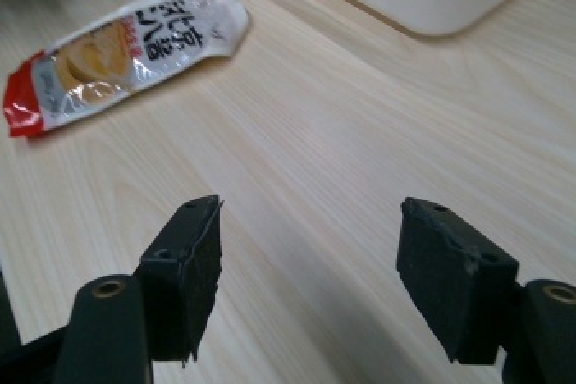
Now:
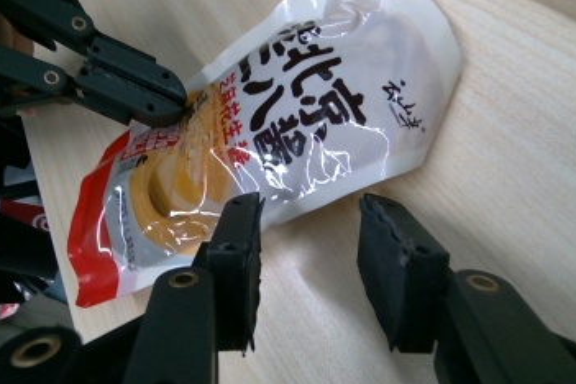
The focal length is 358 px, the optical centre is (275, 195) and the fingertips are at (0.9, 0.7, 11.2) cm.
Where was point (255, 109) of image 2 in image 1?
[146, 32]
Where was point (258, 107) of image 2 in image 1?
[149, 31]
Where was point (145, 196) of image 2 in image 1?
[66, 71]
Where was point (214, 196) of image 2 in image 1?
[117, 71]
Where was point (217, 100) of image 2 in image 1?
[120, 27]
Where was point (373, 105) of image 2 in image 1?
[207, 39]
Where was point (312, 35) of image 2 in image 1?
[181, 4]
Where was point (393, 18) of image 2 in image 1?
[221, 8]
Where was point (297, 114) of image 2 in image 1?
[170, 37]
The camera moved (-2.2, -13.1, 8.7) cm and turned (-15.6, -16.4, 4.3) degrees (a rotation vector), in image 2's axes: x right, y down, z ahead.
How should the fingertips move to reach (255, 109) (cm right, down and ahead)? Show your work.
Same point in image 1: (146, 32)
Lens distortion: small
Corrected for the turn = (146, 32) rotated by (15.6, 16.4, -4.3) degrees = (225, -80)
Shift in y = -80 - 109 = -189 px
Pixels from centre = -80 - 195 = -275 px
Depth = (focal length * move down - pixels from centre * move ahead) / shift = (358 * (-13.1) - (-275) * 8.7) / (-189) = (-4689.8 - (-2392.5)) / (-189) = -2297.3 / (-189) = 12.2 cm
Right of the camera = (x - centre x) * depth / focal length = (255 - 275) * 12.2 / 358 = -0.7 cm
Down from the camera = (y - centre y) * depth / focal length = (109 - 195) * 12.2 / 358 = -2.9 cm
Offset = (right, down, depth) - fingertips = (-0.7, -2.9, 12.2) - (0.9, 0.7, 11.2) = (-1.6, -3.6, 1.0) cm
Would closing now pinch that exact spot? no
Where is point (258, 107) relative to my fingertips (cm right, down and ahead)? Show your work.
Same point in image 1: (149, 31)
Lens distortion: small
Corrected for the turn = (149, 31) rotated by (15.6, 16.4, -4.3) degrees = (228, -82)
Shift in y = -82 - 107 = -189 px
Pixels from centre = -82 - 195 = -277 px
Depth = (focal length * move down - pixels from centre * move ahead) / shift = (358 * (-13.1) - (-277) * 8.7) / (-189) = (-4689.8 - (-2409.9)) / (-189) = -2279.9 / (-189) = 12.1 cm
Right of the camera = (x - centre x) * depth / focal length = (258 - 275) * 12.1 / 358 = -0.6 cm
Down from the camera = (y - centre y) * depth / focal length = (107 - 195) * 12.1 / 358 = -3.0 cm
Offset = (right, down, depth) - fingertips = (-0.6, -3.0, 12.1) - (0.9, 0.7, 11.2) = (-1.5, -3.7, 0.9) cm
Would closing now pinch that exact spot? no
